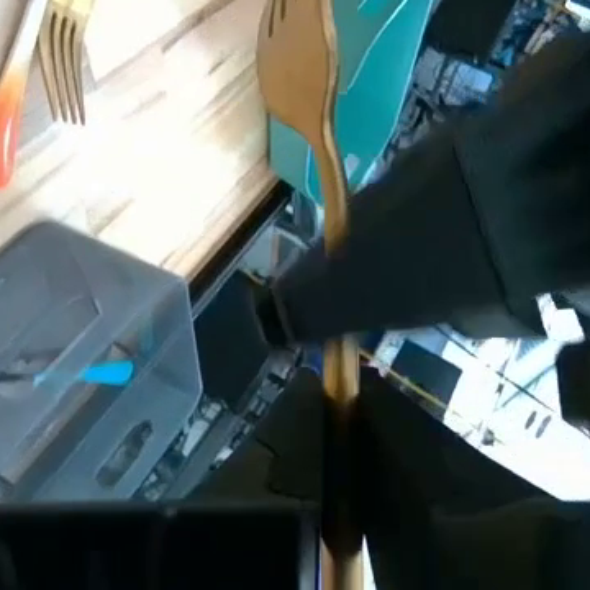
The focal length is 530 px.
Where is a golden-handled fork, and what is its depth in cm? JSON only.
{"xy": [63, 27], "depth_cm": 22.9}
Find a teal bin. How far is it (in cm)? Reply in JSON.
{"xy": [366, 33], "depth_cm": 36.6}
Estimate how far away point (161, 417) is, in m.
0.415
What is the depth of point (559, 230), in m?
0.093
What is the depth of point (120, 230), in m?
0.353
